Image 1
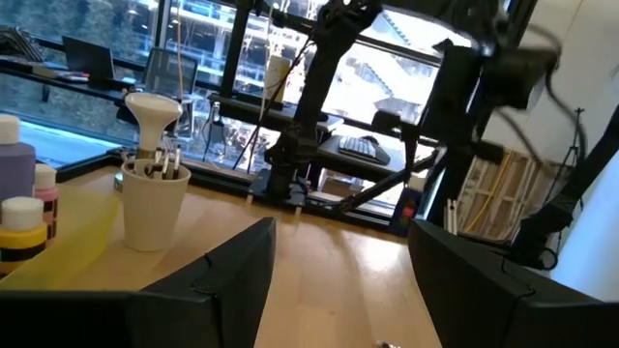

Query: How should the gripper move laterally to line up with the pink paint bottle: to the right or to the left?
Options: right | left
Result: left
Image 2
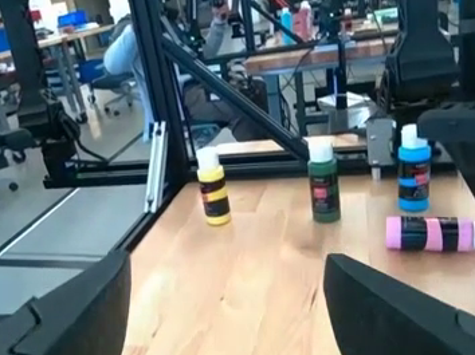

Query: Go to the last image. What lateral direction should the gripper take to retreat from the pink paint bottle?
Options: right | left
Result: left
